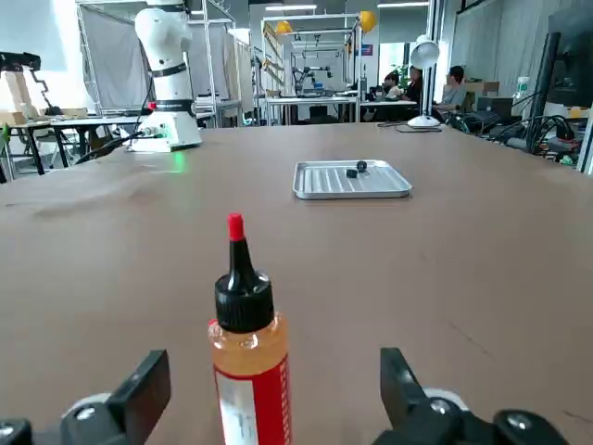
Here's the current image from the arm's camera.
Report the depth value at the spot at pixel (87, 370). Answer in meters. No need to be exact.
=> Maybe 0.24m.
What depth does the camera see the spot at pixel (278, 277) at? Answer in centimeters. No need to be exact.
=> Approximately 35cm.
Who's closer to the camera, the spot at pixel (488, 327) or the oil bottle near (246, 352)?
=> Looks like the oil bottle near (246, 352).
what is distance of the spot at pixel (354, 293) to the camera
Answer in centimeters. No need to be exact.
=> About 32cm.
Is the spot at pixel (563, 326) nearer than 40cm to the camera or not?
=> Yes
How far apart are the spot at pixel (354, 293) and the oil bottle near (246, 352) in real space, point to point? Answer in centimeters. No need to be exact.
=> It comes to 20cm.
